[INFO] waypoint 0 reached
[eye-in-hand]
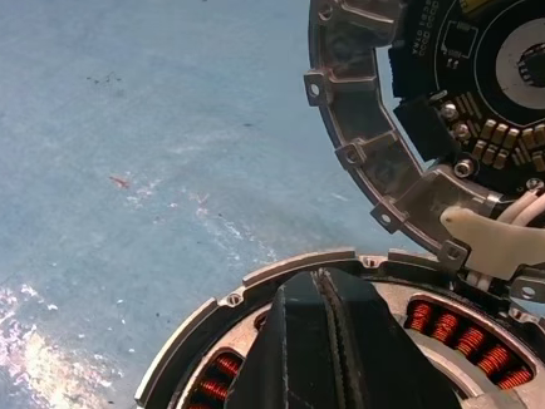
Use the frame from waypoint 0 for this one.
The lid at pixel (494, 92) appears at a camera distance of 9.5 cm.
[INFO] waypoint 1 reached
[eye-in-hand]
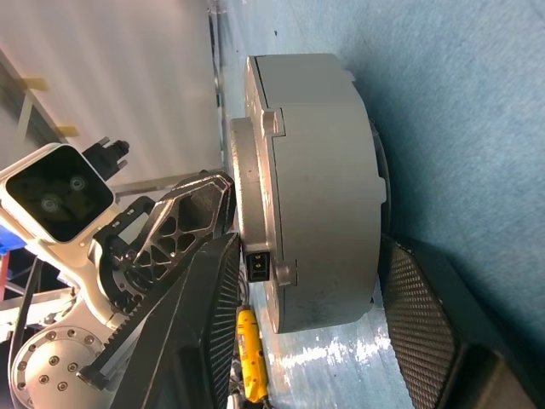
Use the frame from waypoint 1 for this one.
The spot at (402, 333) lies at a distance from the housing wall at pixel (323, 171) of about 4.1 cm.
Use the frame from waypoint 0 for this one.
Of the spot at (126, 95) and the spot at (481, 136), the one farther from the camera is the spot at (126, 95).
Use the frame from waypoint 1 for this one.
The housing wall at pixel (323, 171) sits 7.8 cm from the camera.
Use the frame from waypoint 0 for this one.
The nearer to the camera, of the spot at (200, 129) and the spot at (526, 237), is the spot at (526, 237).
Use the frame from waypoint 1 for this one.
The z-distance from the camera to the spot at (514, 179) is 6.1 cm.
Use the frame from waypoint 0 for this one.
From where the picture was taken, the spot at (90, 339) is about 15.4 cm away.
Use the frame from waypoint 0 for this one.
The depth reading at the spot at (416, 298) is 10.5 cm.
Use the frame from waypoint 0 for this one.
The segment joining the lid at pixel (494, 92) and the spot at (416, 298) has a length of 4.4 cm.
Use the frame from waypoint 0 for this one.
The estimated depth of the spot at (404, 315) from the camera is 10.4 cm.
